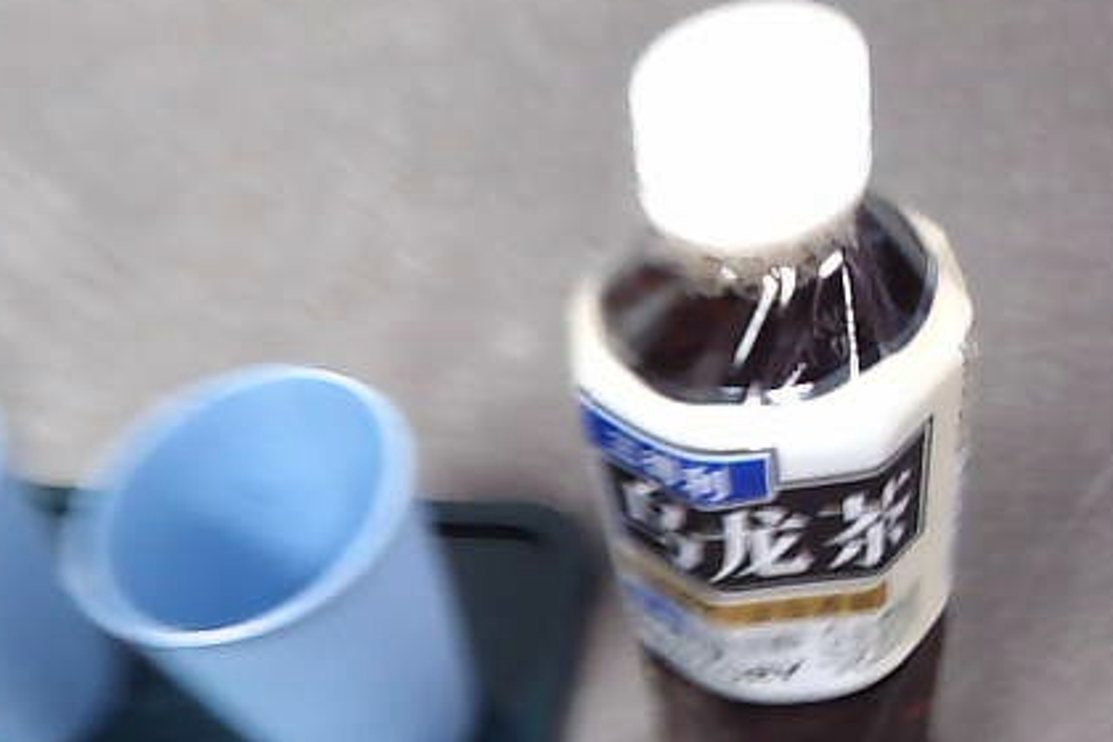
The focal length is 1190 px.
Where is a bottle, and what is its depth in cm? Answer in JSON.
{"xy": [769, 356], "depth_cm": 16.9}
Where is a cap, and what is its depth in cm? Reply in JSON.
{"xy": [751, 91], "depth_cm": 15.6}
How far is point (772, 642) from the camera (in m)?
0.209
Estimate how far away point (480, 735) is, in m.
0.347
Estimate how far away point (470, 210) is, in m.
0.506
